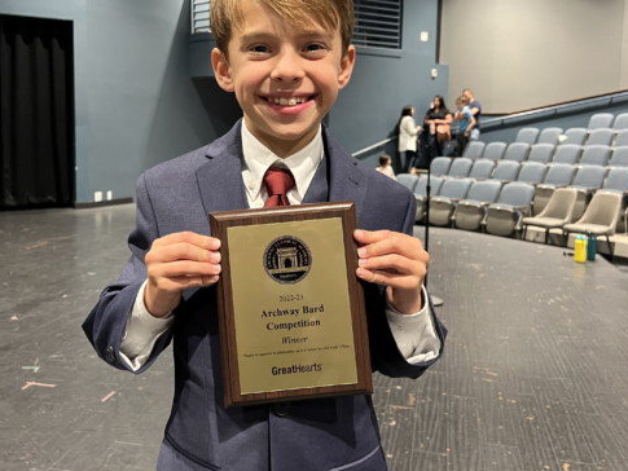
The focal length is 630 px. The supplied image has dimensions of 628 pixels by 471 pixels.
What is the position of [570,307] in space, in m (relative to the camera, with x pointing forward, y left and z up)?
(3.96, -1.52, -0.42)

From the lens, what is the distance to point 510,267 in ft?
16.6

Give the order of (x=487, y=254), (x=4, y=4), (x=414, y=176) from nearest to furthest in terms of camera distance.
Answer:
(x=487, y=254)
(x=4, y=4)
(x=414, y=176)

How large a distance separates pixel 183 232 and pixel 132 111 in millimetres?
8256

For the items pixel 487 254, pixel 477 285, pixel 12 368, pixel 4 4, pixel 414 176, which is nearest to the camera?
pixel 12 368

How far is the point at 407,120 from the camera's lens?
1002cm

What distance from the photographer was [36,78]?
763cm

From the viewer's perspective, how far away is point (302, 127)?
2.69 ft

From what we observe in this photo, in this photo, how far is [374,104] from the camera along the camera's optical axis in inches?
402

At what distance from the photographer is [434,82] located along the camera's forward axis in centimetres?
1096

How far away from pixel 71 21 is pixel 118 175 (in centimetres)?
208

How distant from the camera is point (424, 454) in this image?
222cm

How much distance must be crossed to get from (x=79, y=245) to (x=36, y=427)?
3518 millimetres

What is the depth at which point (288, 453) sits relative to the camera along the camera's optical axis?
82cm

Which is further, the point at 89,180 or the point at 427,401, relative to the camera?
the point at 89,180

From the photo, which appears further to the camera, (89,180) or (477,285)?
(89,180)

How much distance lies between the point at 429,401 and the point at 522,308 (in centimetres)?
153

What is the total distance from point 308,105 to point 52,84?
7850 mm

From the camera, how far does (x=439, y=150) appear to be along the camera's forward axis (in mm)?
9767

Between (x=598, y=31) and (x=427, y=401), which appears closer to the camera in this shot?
(x=427, y=401)

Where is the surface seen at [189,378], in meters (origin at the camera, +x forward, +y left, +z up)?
(0.86, 0.17, -0.19)

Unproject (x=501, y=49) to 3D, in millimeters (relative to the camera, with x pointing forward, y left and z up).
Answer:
(11348, -3303, 3291)

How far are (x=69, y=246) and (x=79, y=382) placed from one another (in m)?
3.10
